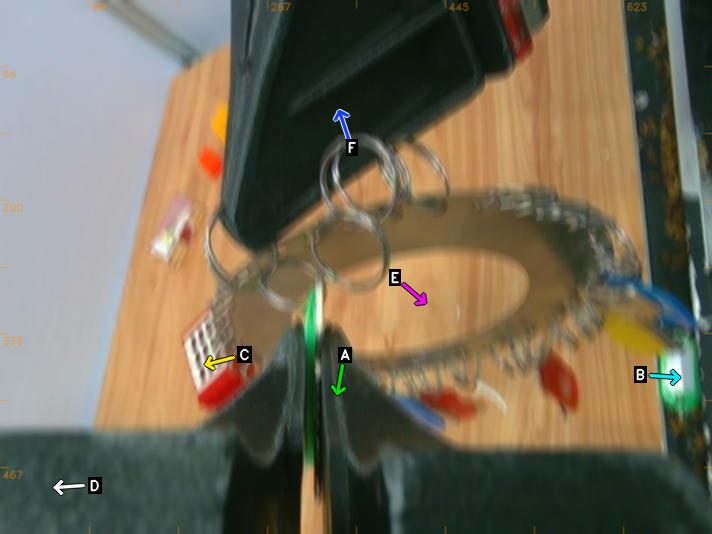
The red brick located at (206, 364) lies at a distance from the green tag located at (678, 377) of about 43 cm.
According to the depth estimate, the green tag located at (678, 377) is 33 cm from the camera.
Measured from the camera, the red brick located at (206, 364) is 55 cm away.
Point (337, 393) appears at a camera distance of 9 cm.
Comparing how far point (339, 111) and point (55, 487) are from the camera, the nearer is point (55, 487).
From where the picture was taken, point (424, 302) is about 45 cm away.
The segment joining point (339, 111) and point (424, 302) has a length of 33 cm.
